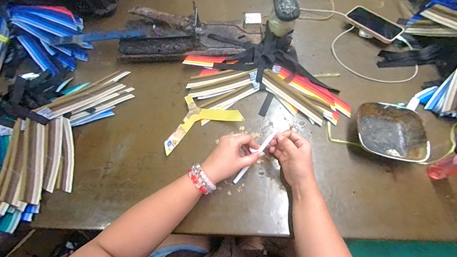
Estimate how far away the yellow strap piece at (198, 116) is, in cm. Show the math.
Opposite edges: (164, 149), (241, 114)
Actual size ≈ 20.5 cm
Size in pixels = sqrt((241 - 164)^2 + (149 - 114)^2) = 85 px
Focal length ≈ 190 px
Depth = focal length * actual size / size in pixels = 190 * 20.5 / 85 = 45.8 cm
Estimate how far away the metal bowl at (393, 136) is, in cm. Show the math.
Opposite edges: (356, 127), (429, 141)
Actual size ≈ 15.8 cm
Size in pixels = sqrt((429 - 356)^2 + (141 - 127)^2) = 74 px
Depth = focal length * actual size / size in pixels = 190 * 15.8 / 74 = 40.6 cm
